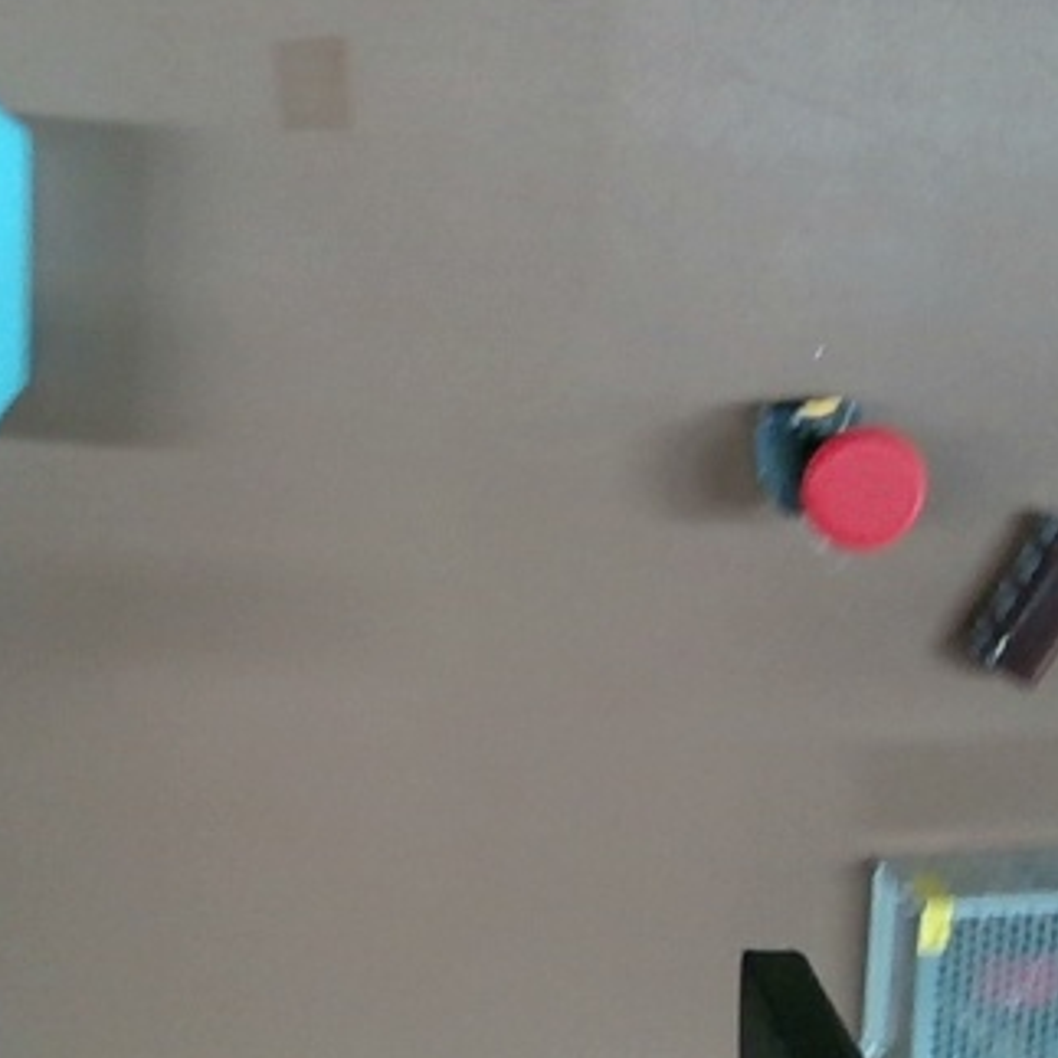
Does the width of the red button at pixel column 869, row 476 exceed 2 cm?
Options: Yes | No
Yes
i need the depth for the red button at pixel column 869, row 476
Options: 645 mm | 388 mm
388 mm
